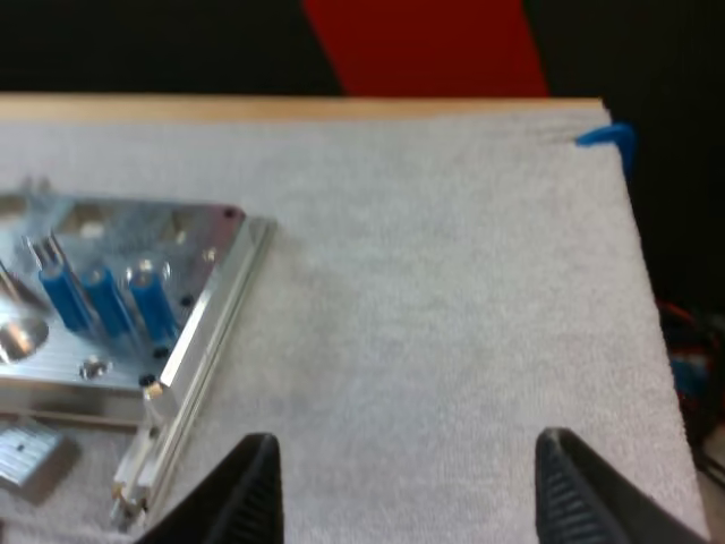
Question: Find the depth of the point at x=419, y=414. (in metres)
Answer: 0.470 m

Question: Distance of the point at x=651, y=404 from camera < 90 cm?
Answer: yep

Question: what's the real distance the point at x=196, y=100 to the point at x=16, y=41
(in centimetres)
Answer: 54.3 cm

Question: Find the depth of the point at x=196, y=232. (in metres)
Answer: 0.533 m

